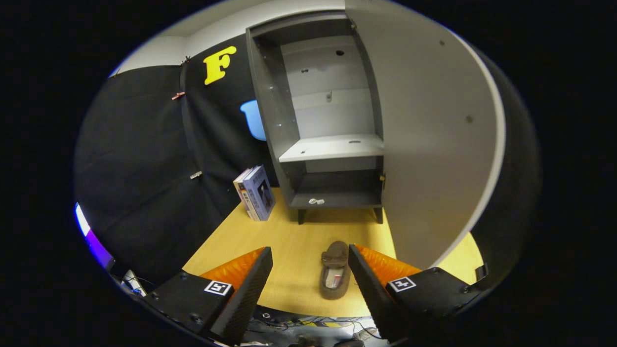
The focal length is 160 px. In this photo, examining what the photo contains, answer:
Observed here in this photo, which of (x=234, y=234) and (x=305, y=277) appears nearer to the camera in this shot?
(x=305, y=277)

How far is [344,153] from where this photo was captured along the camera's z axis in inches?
18.40

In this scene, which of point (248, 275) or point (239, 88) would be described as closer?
point (248, 275)

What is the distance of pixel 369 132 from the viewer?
66.0 cm

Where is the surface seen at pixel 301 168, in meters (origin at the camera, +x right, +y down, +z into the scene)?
(-0.034, -0.027, 0.751)

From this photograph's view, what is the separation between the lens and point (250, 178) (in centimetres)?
63.1

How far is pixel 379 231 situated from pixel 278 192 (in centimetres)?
64.3

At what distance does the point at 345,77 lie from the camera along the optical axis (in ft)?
1.852

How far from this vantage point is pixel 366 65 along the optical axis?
466 millimetres

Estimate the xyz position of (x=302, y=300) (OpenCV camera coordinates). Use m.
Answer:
(-0.020, 0.403, 0.315)

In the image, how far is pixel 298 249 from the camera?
52.8cm

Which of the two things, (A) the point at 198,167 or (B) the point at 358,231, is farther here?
(A) the point at 198,167

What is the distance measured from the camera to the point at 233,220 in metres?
0.758

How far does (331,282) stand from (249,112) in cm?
87.8

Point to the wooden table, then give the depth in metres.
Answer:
[296,244], 0.554 metres

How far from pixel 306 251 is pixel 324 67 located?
852 mm

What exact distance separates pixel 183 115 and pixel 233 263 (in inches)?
46.40

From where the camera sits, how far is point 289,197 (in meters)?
0.589
